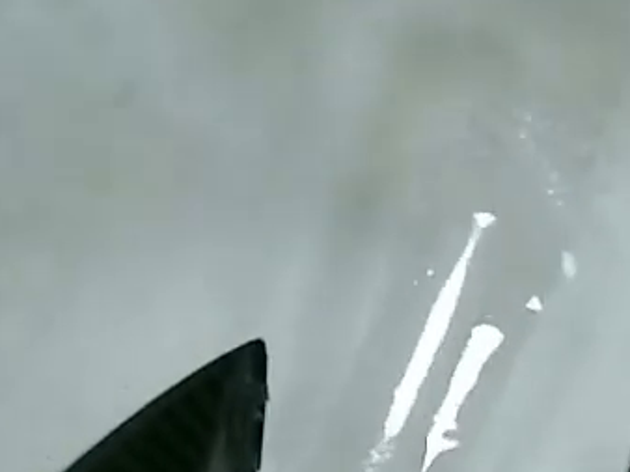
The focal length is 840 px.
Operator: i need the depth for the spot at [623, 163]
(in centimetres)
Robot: About 16.5 cm
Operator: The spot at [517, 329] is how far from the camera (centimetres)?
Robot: About 17.9 cm
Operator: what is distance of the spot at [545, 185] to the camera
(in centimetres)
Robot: About 16.8 cm
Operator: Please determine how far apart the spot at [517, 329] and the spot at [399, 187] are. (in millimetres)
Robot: About 41 mm
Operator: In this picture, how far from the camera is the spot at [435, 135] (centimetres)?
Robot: About 16.7 cm
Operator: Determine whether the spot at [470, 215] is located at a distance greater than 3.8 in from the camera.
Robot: Yep
